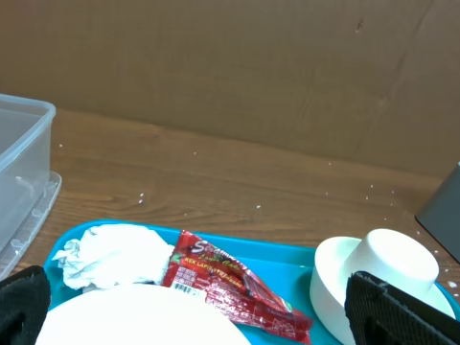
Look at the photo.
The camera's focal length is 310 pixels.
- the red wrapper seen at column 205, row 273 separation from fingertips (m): 0.194
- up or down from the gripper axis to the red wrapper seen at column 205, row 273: down
